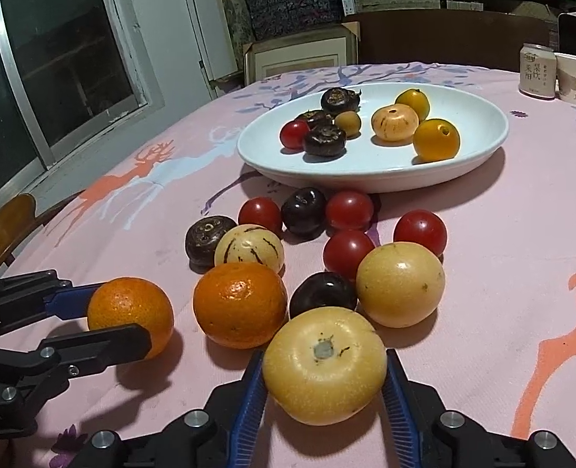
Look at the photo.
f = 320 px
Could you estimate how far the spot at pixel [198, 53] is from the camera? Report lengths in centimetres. Depth: 145.1 cm.
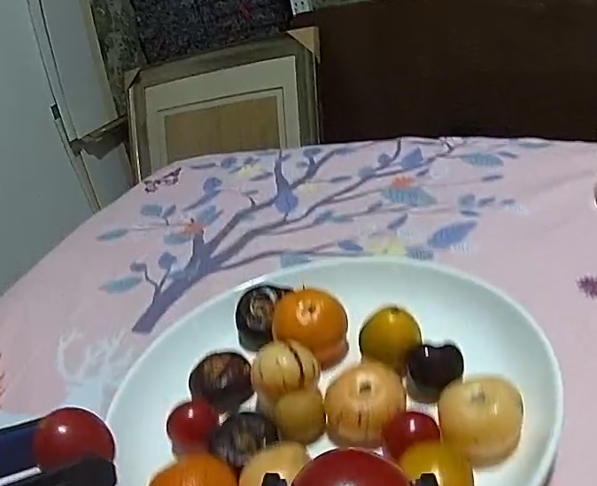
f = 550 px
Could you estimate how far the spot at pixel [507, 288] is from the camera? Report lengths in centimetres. Depth: 38.5 cm.
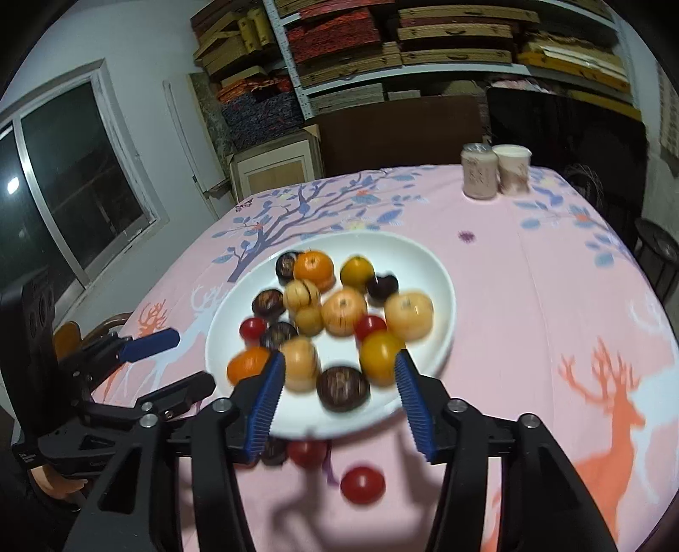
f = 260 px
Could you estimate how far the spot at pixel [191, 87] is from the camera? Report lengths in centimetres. Depth: 105.6 cm.
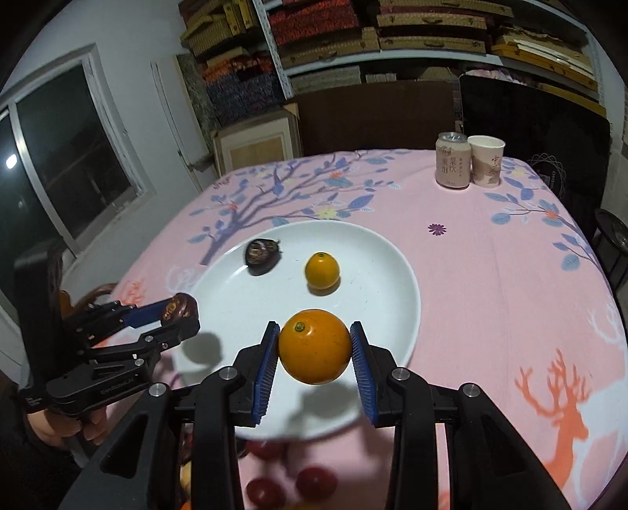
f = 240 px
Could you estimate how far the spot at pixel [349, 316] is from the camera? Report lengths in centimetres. Depth: 23.3 cm.
